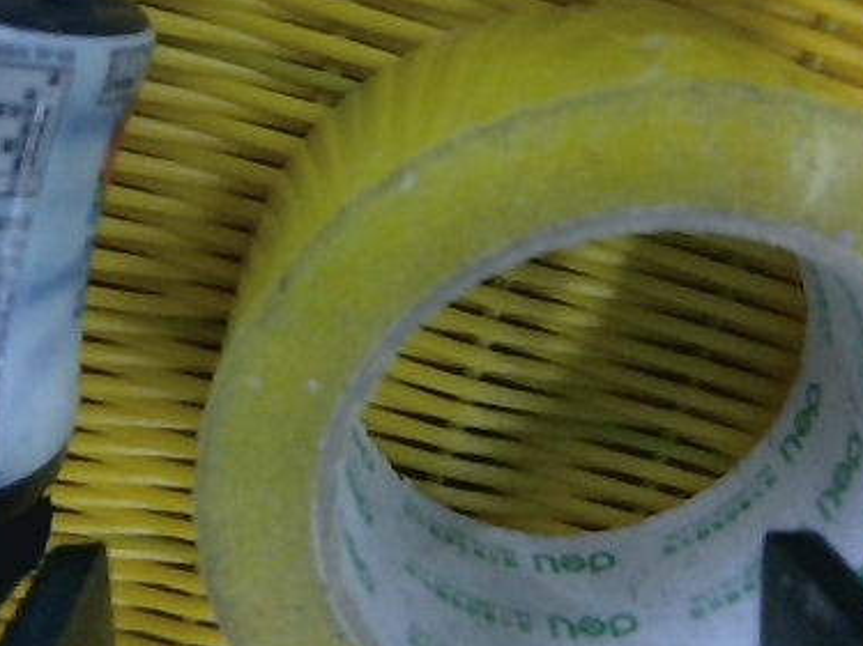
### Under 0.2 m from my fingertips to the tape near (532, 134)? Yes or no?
yes

